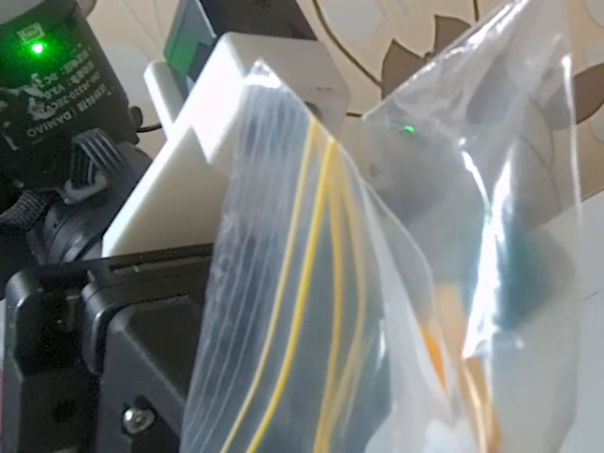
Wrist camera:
(1) Estimate how far from the lens pixel column 42, row 225 is. Answer in a sentence.
Solution: The camera depth at pixel column 42, row 225 is 0.268 meters.
(2) farther from camera: pixel column 102, row 12 or pixel column 127, row 387? Answer in a sentence.
Solution: Between pixel column 102, row 12 and pixel column 127, row 387, the object deeper in the scene is pixel column 102, row 12.
(3) Pixel column 22, row 26 or pixel column 117, row 2: which one is nearer the camera? Answer in a sentence.
Solution: Looking at pixel column 22, row 26 and pixel column 117, row 2, what sits nearer the lens is pixel column 22, row 26.
(4) Give me the range from the camera to pixel column 51, row 408. Answer in a sentence.
Solution: Pixel column 51, row 408 lies at roughly 0.217 meters from the camera.
(5) What depth does the camera see pixel column 80, row 54 at? Answer in a sentence.
Solution: Pixel column 80, row 54 has a depth from the camera of 0.258 meters.
